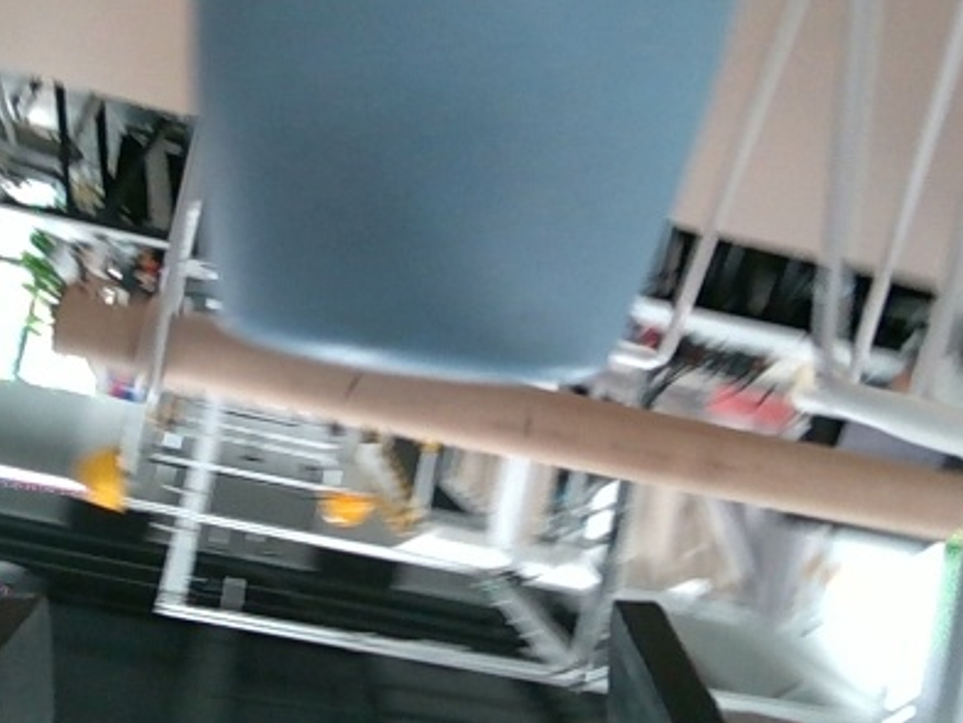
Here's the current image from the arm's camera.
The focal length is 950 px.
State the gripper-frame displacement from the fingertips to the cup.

0.8 inches to the right, 4.0 inches up, 1.5 inches back

